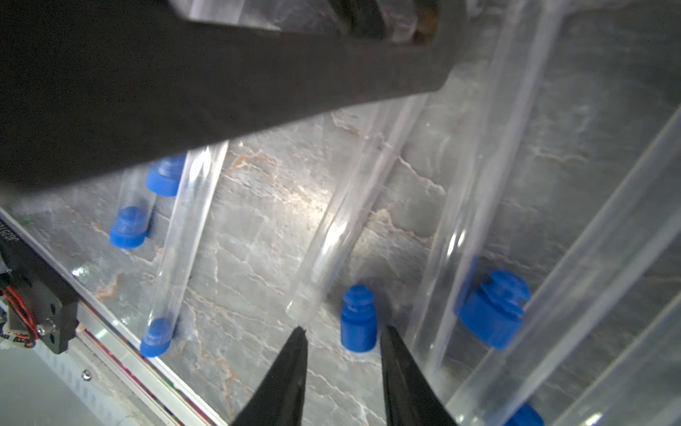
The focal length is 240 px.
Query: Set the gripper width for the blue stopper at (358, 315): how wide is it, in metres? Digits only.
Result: 0.014
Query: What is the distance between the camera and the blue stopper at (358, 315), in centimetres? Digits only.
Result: 9.2
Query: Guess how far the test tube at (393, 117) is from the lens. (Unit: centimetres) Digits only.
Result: 8.4
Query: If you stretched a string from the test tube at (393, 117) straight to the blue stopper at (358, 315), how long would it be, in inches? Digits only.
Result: 2.8
